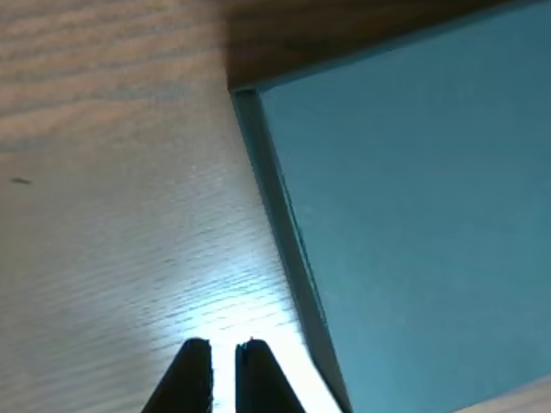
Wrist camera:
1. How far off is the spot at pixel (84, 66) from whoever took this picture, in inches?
Maybe 10.8 inches.
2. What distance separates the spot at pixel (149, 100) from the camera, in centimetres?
Its depth is about 28.6 centimetres.
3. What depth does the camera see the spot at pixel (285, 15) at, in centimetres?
29.5 centimetres or so.
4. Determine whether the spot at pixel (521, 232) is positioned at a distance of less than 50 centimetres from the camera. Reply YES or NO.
YES
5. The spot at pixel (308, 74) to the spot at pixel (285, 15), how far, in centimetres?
It's about 9.1 centimetres.
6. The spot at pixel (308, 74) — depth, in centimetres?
That's 22.2 centimetres.
